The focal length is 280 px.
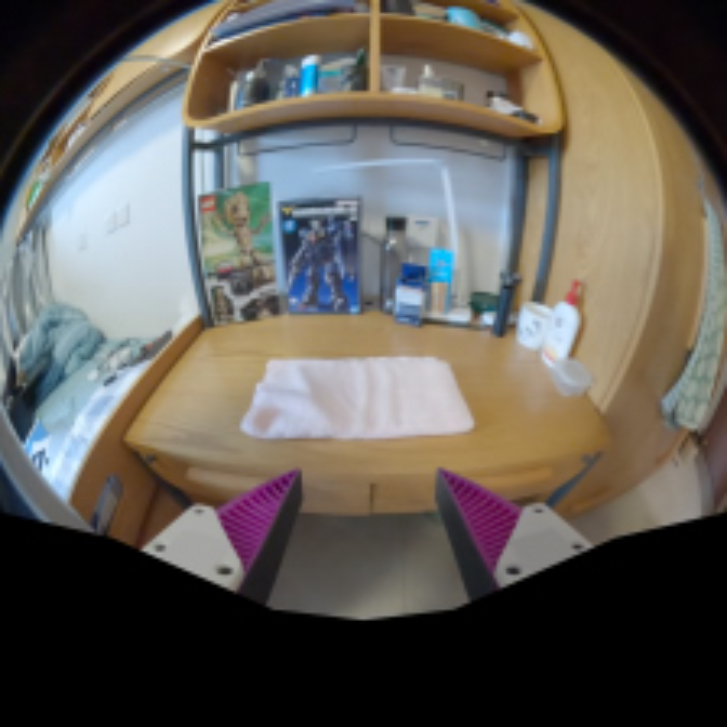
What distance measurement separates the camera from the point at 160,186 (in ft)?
2.129

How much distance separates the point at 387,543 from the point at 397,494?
2.276 feet

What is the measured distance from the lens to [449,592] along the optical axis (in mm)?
702

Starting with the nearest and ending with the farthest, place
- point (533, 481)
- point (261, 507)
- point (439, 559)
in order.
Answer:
point (261, 507) < point (533, 481) < point (439, 559)

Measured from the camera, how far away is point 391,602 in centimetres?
69.5

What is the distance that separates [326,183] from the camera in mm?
694

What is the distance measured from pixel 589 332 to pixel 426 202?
1.838 feet

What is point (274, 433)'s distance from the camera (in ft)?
1.304

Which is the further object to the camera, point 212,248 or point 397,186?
point 397,186

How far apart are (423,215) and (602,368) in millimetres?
624

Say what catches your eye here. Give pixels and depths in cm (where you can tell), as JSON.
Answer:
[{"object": "wooden desk", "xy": [196, 430], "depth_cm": 40.5}, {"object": "white towel", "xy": [361, 397], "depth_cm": 46.4}, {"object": "wooden shelf", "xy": [374, 105]}]

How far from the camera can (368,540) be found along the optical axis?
908 mm

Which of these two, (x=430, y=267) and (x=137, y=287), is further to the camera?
(x=137, y=287)

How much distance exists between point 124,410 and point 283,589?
2.617 feet

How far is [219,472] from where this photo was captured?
1.204ft

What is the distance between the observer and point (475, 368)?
54.7cm

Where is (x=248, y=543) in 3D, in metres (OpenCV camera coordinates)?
(-0.042, 0.065, 0.080)

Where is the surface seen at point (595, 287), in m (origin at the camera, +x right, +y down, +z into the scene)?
(0.483, -0.157, 0.424)
